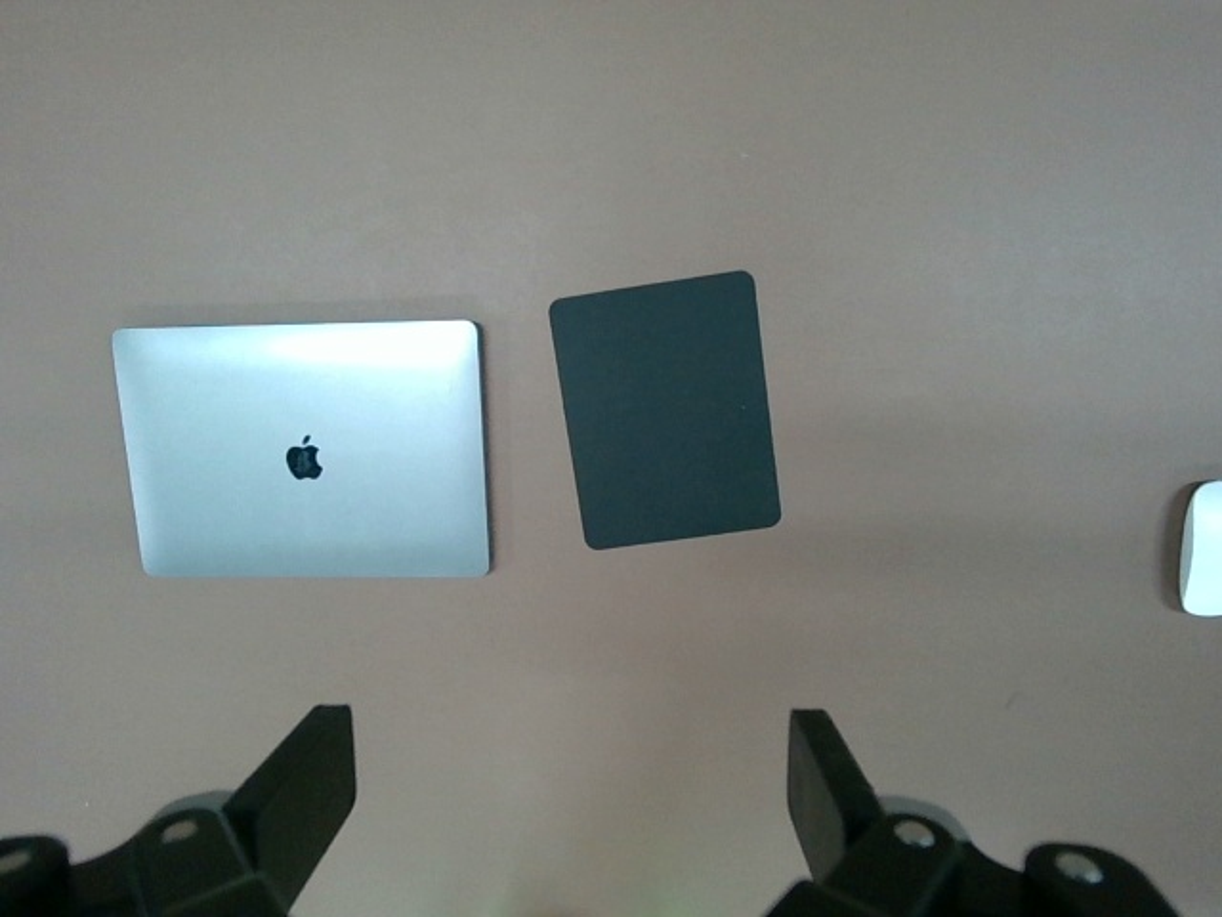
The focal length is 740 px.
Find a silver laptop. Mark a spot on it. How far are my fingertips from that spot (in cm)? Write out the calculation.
Where the fingertips would meet: pixel (570, 746), depth ≈ 16.4 cm
Silver laptop: pixel (298, 449), depth ≈ 61.2 cm
Forward = object depth - fingertip depth = 61.2 - 16.4 = 44.8 cm
Right of the fingertips ≈ -25.3 cm
Down from the fingertips ≈ -7.6 cm
Total distance = √(forward² + right² + down²) = √(44.8² + (-25.3)² + (-7.6)²) = 52.0 cm
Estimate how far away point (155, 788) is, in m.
0.677
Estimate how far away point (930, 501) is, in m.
0.607
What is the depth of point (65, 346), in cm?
61.2
